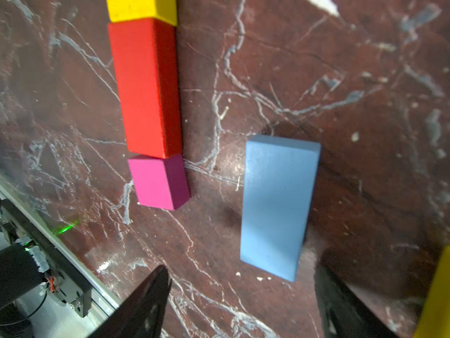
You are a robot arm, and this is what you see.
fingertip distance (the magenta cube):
66 mm.
